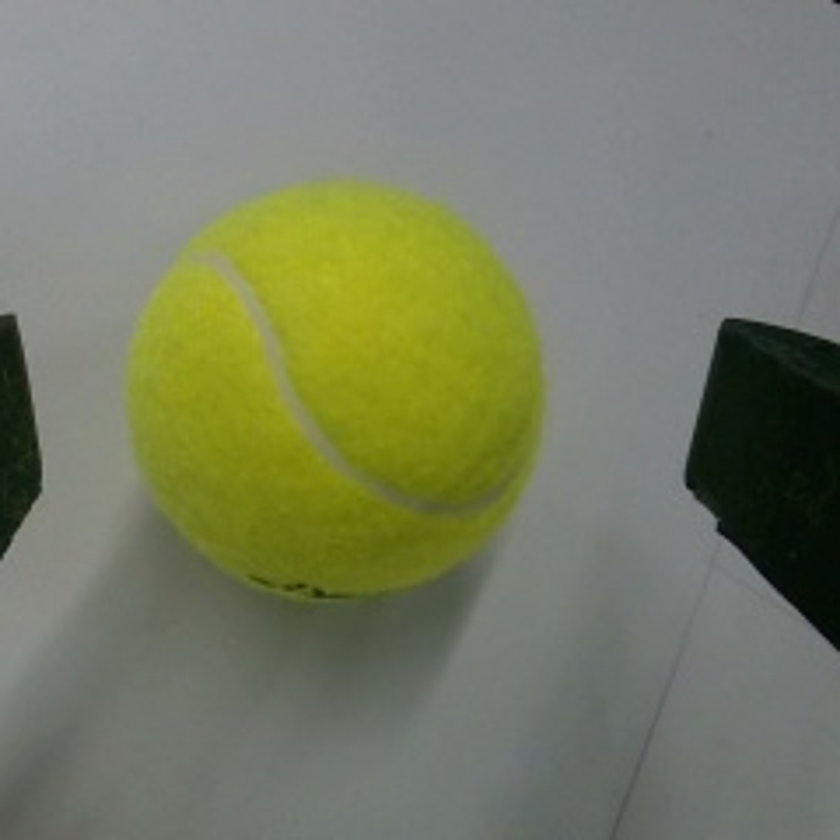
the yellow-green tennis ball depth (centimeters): 9
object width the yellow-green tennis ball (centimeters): 6
